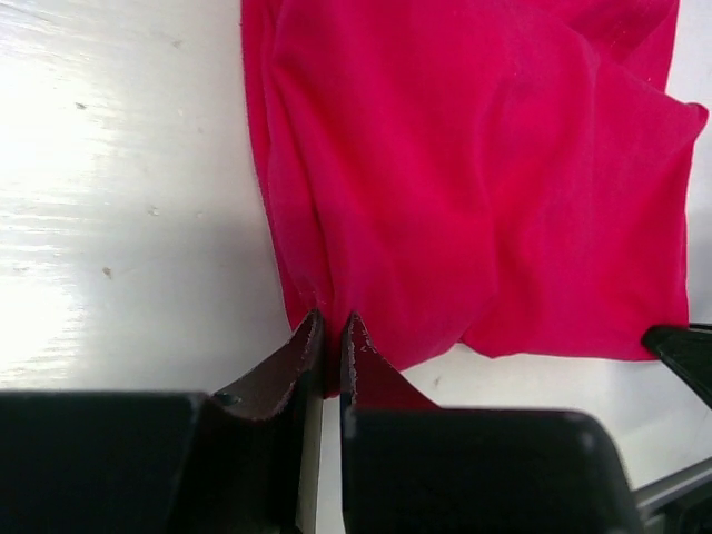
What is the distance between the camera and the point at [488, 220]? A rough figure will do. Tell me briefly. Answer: The point at [488, 220] has a depth from the camera of 20 cm.
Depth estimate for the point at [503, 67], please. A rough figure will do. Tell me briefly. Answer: In this image, the depth of the point at [503, 67] is roughly 18 cm.
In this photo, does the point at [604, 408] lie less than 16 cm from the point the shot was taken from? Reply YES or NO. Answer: NO.
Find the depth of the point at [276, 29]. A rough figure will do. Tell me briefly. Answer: In this image, the depth of the point at [276, 29] is roughly 15 cm.
